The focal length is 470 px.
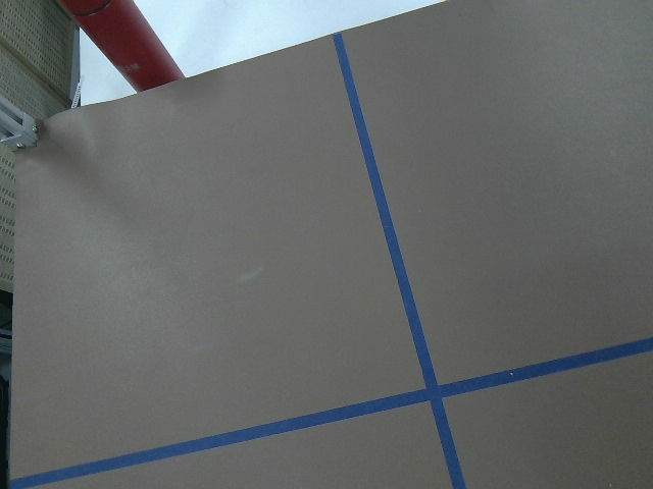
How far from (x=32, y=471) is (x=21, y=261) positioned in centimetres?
21.4

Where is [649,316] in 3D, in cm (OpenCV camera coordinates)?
(26.4, 5.7, 38.6)

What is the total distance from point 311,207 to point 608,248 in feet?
0.881

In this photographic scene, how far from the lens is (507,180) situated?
17.47 inches

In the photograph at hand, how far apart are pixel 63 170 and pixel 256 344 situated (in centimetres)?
31.0

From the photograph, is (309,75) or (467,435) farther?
(309,75)

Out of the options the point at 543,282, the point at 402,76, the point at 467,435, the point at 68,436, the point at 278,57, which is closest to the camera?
the point at 467,435

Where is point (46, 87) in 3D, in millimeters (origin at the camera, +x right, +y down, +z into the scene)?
(-934, -533, 1573)

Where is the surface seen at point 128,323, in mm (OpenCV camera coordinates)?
(-195, 76, 465)

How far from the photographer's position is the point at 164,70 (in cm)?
57.5

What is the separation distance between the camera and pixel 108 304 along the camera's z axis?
0.475 m

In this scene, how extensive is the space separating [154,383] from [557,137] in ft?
1.460

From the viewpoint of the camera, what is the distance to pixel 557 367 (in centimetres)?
38.7

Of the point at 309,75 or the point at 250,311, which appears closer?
the point at 250,311

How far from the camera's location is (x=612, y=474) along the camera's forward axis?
1.173 feet

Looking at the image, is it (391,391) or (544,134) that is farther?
(544,134)

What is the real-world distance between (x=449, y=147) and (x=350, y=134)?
100 mm

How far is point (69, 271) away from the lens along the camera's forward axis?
19.47 inches

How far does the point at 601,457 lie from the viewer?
1.188ft

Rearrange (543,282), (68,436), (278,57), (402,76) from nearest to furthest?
(543,282) < (68,436) < (402,76) < (278,57)

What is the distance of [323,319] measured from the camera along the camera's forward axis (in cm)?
43.3

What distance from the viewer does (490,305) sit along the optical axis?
41.1 cm

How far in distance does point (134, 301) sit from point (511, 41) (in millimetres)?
468
